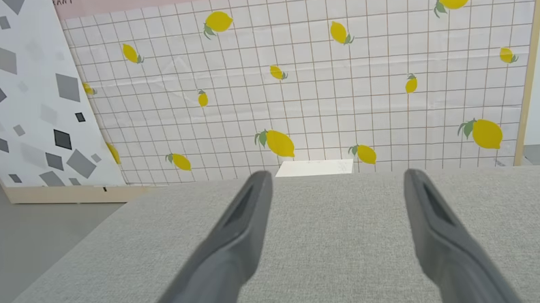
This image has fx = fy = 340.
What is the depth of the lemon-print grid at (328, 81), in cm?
98.2
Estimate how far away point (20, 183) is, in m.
1.258
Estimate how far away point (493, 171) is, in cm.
43.8
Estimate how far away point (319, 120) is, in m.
0.981
